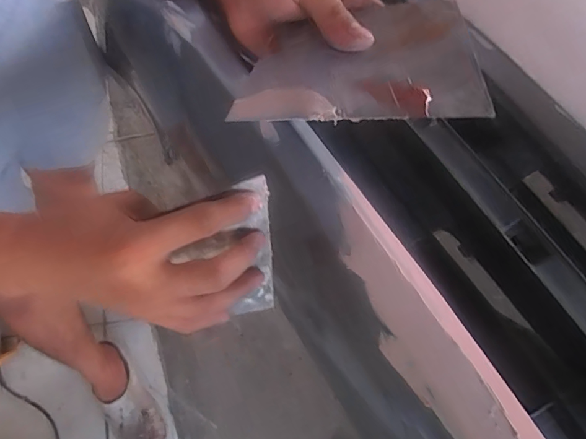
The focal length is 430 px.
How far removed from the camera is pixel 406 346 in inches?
10.49

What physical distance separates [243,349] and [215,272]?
3.021ft

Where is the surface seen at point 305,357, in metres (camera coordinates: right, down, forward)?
(0.024, 0.358, 1.141)

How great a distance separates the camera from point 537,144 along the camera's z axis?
0.36 metres

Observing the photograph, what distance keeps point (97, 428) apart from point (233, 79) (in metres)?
0.97

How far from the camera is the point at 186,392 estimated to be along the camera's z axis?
103.7 cm

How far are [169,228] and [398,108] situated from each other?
0.14 metres

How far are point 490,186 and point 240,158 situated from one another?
0.21 meters

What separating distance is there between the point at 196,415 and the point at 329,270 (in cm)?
87.0

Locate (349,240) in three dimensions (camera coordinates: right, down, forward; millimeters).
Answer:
(34, 13, 282)

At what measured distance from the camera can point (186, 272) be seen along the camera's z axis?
249 millimetres

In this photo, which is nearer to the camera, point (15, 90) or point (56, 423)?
point (15, 90)

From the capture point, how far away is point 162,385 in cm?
103.7

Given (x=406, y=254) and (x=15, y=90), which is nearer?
(x=406, y=254)

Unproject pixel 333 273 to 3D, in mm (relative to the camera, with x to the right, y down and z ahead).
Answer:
(26, 37, 303)

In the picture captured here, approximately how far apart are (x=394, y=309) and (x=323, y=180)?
3.64 inches

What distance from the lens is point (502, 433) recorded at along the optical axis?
0.813 ft

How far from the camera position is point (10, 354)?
998mm

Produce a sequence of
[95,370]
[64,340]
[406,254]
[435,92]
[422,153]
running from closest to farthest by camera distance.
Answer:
[435,92] → [406,254] → [422,153] → [64,340] → [95,370]

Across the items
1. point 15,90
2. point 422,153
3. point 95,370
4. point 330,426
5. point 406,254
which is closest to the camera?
point 406,254

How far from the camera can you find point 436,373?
0.26 metres

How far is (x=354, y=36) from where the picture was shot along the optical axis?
265 mm

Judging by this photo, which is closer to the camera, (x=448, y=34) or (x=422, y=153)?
(x=448, y=34)
